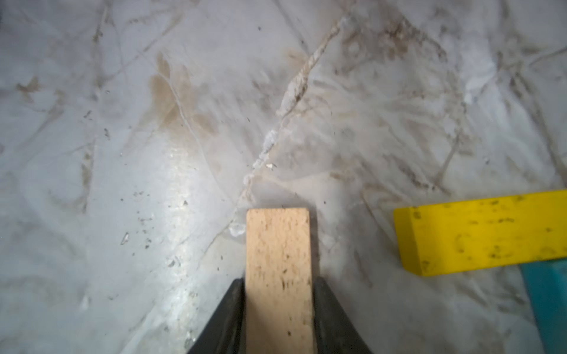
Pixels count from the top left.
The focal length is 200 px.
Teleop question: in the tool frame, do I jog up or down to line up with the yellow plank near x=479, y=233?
up
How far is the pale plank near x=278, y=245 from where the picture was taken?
about 8.9 centimeters
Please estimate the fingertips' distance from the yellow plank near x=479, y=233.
about 9.7 centimeters
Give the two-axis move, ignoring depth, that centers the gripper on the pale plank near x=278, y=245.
0.1 centimeters left, 2.2 centimeters up
